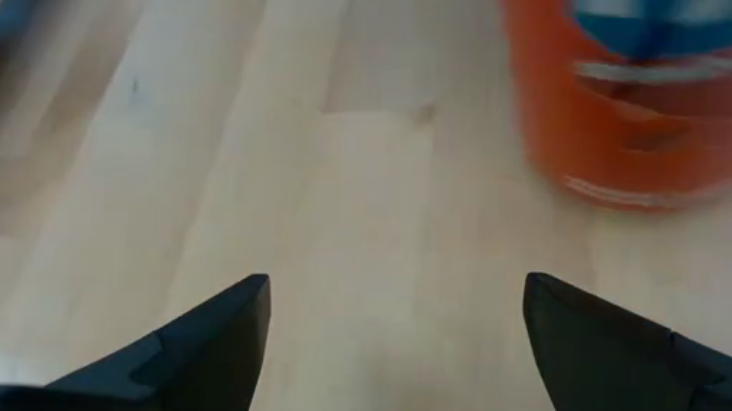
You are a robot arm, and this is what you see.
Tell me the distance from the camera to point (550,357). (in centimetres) 9.3 cm.
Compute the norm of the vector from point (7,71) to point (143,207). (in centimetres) 20.6 cm.
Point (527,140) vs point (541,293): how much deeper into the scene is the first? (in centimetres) 4.3 cm.
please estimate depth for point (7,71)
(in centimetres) 30.3 cm.
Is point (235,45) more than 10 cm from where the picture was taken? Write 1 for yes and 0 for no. 1
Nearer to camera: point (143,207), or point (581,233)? Point (581,233).
